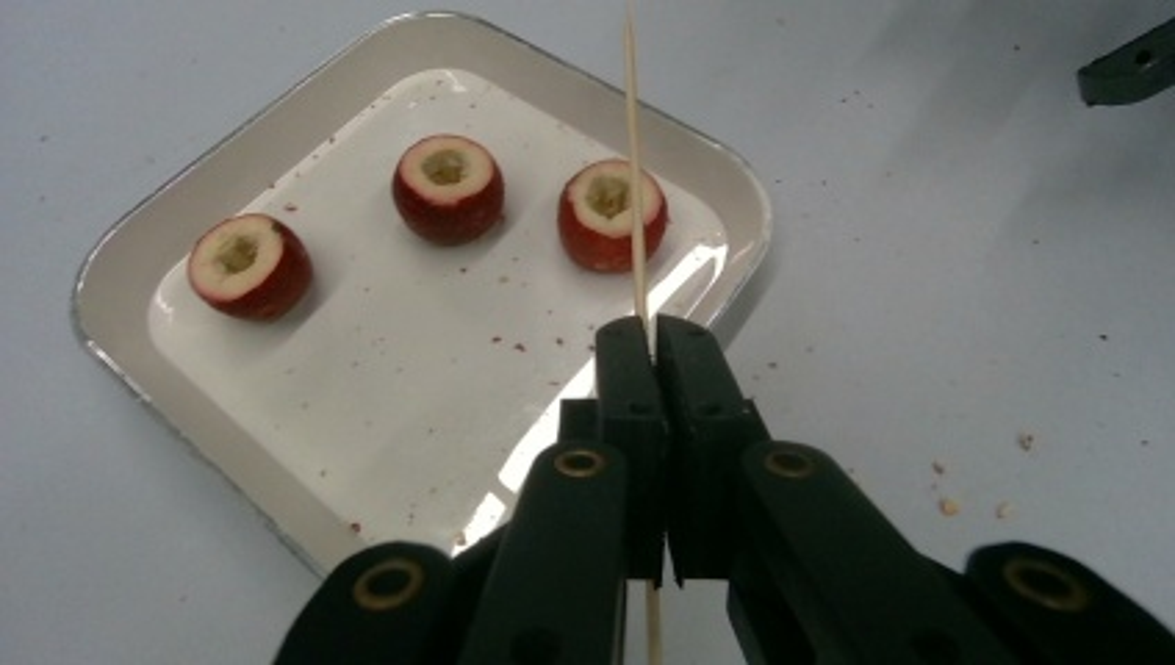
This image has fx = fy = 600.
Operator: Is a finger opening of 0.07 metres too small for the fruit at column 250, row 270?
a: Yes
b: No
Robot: b
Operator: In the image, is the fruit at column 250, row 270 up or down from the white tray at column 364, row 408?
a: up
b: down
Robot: a
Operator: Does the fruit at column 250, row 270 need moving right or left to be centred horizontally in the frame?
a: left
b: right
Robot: b
